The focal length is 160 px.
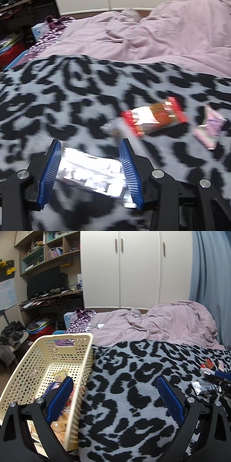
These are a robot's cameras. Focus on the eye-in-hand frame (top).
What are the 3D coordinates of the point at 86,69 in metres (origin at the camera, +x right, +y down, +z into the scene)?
(-0.043, -0.070, 0.238)

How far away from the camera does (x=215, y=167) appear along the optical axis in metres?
0.137

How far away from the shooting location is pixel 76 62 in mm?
249

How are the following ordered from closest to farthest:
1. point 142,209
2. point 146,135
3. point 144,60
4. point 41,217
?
point 142,209 → point 41,217 → point 146,135 → point 144,60

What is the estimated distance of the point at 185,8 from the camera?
0.578 meters

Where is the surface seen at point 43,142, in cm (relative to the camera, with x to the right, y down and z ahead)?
(-8.2, 3.2, 17.3)

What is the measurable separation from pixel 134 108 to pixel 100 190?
0.105 meters

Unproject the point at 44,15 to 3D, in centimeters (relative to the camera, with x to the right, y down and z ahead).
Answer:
(-61.9, -90.2, 117.3)

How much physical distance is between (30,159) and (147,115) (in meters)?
0.137

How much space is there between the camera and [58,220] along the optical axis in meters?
0.119

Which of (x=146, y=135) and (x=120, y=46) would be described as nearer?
(x=146, y=135)

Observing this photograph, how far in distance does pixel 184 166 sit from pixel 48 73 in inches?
9.75

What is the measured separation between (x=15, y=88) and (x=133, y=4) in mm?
1070

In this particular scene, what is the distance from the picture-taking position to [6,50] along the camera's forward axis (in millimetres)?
1335

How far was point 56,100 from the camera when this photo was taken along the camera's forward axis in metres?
0.214

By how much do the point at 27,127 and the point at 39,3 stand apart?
5.056ft

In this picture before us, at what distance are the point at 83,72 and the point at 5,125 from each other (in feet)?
0.462

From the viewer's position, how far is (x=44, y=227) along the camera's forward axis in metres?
0.113

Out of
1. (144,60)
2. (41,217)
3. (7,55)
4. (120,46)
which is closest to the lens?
(41,217)

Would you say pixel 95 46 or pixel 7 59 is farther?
pixel 7 59

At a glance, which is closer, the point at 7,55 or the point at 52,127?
the point at 52,127

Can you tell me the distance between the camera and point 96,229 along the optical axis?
0.115 m

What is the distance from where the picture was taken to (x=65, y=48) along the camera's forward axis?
614mm
